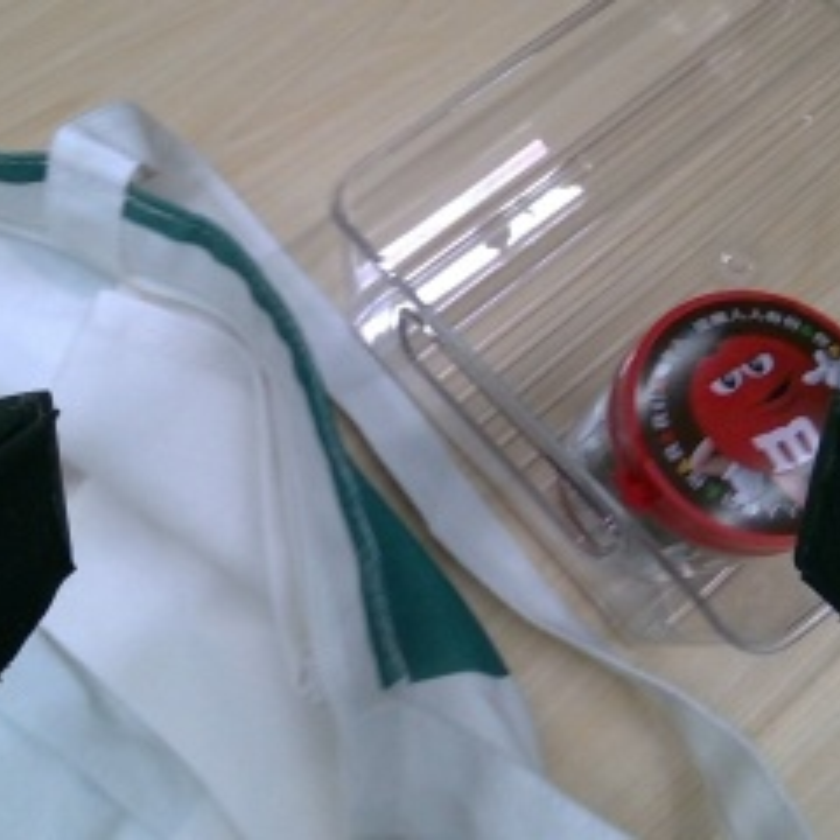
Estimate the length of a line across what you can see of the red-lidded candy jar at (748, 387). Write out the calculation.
Physical size: about 6.7 cm
Edge pixels: (662, 530), (800, 302)
Size in pixels = sqrt((800 - 662)^2 + (530 - 302)^2) = 267 px
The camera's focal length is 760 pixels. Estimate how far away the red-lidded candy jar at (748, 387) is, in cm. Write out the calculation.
Distance from the camera = focal length * physical size / size in pixels = 760 * 6.7 / 267 = 19.1 cm
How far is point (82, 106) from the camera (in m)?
0.306
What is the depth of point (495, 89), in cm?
30.6
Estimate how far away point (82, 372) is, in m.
0.219
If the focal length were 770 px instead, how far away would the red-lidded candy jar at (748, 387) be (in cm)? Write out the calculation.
Distance from the camera = focal length * physical size / size in pixels = 770 * 6.7 / 267 = 19.3 cm
